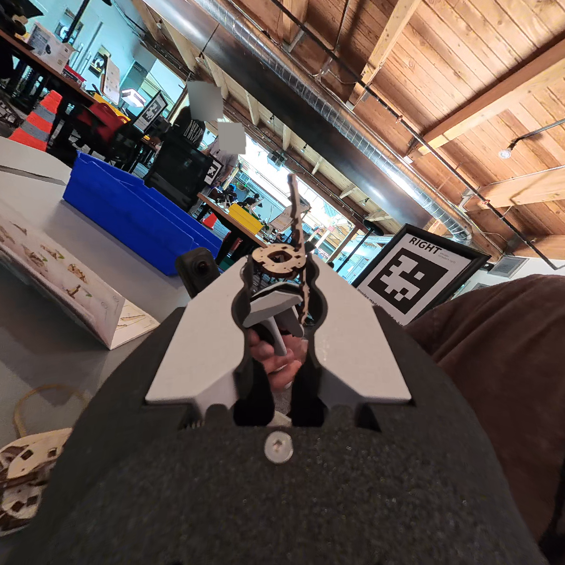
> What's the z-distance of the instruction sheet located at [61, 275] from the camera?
21.3 centimeters
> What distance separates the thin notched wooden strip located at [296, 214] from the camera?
14.2 centimeters
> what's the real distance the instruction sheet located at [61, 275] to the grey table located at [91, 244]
25.2 centimeters
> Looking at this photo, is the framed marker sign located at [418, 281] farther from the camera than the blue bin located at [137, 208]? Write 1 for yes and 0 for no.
1
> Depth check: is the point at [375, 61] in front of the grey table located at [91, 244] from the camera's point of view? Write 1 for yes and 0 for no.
0
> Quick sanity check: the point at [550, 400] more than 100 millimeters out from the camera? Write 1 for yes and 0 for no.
1
